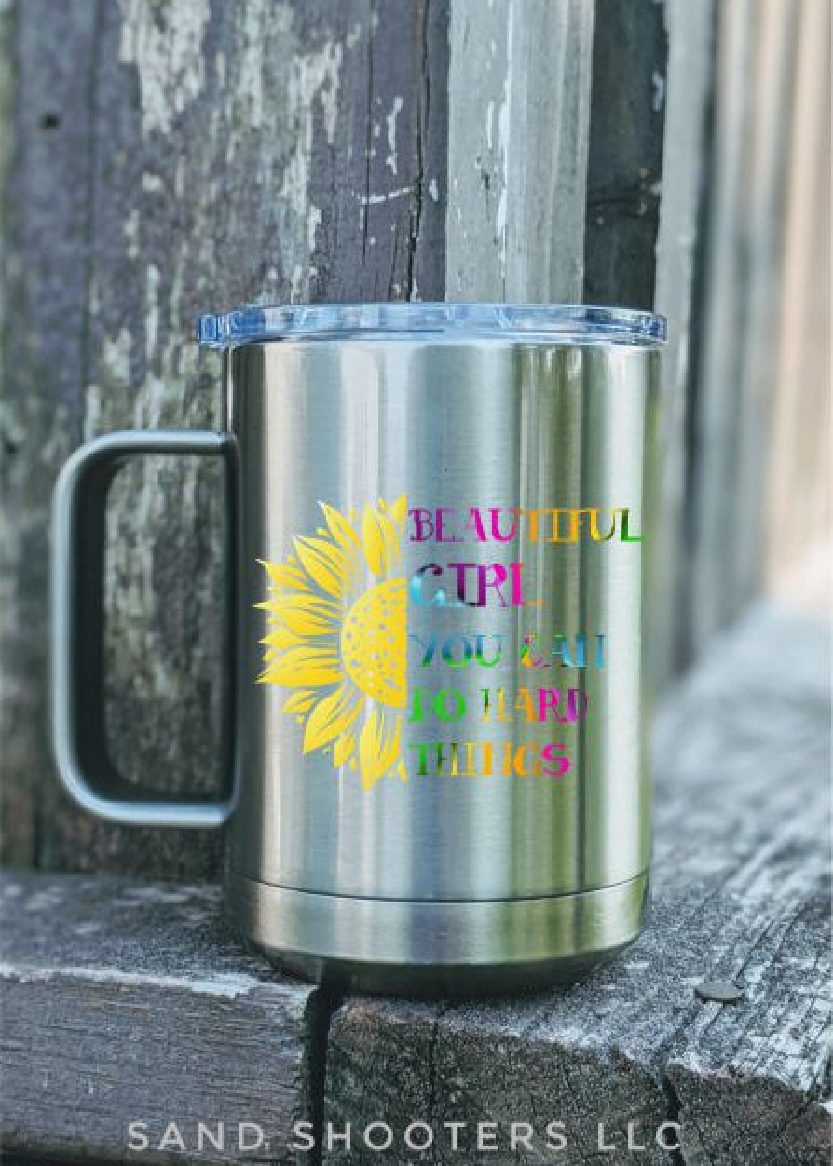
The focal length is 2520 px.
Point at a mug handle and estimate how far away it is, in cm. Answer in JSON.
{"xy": [88, 628], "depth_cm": 51.6}
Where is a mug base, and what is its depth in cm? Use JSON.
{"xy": [438, 935], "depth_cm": 47.2}
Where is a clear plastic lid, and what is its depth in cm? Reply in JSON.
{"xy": [431, 323], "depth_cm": 46.8}
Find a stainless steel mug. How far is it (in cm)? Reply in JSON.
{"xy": [416, 639], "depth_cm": 46.7}
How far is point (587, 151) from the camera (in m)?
0.550
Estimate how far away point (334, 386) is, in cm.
47.1
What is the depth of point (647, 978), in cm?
49.9
